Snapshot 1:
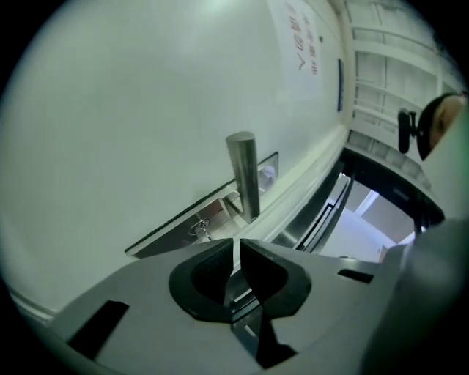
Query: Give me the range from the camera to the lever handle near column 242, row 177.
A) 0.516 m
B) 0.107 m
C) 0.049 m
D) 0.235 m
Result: B) 0.107 m
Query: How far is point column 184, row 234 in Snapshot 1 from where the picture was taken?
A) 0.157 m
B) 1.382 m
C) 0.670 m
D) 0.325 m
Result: A) 0.157 m
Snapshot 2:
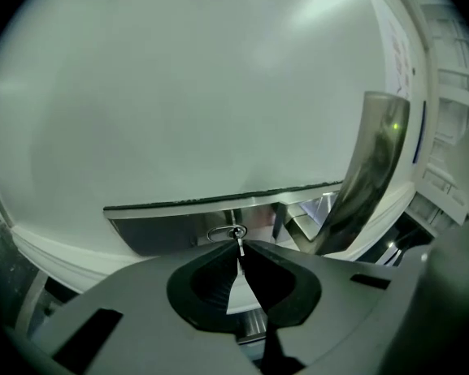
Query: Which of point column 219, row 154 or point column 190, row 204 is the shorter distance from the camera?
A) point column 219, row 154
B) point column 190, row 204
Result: A) point column 219, row 154
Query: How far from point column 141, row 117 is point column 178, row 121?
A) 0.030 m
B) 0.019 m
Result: A) 0.030 m
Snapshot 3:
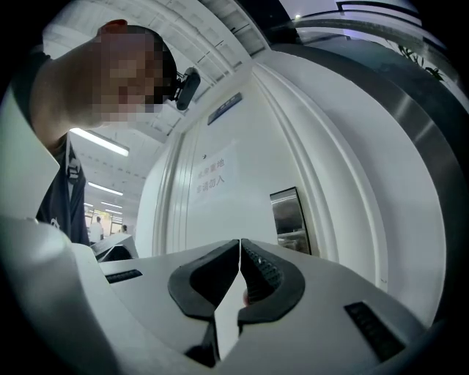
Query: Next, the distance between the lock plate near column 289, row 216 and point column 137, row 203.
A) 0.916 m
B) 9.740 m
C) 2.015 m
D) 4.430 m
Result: D) 4.430 m
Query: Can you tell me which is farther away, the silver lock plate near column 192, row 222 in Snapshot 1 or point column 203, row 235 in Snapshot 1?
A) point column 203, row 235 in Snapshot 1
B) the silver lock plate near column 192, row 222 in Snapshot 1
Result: A) point column 203, row 235 in Snapshot 1
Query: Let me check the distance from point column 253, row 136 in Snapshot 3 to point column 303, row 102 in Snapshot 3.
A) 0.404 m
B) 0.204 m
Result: B) 0.204 m
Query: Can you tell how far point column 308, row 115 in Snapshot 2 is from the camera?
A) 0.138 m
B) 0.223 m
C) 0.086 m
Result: C) 0.086 m
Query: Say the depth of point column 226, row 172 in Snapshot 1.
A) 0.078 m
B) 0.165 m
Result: B) 0.165 m
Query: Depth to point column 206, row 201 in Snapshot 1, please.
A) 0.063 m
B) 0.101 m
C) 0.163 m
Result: C) 0.163 m
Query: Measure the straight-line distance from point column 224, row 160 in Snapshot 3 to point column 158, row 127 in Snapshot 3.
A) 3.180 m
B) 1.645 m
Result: B) 1.645 m
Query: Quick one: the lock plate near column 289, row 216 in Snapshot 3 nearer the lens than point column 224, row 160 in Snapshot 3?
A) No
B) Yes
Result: B) Yes
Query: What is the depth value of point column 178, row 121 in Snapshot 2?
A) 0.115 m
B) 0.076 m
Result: B) 0.076 m
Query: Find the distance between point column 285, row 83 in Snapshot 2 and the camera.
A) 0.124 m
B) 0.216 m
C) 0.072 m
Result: C) 0.072 m
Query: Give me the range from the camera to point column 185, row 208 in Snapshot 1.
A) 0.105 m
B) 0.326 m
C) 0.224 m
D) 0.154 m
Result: D) 0.154 m
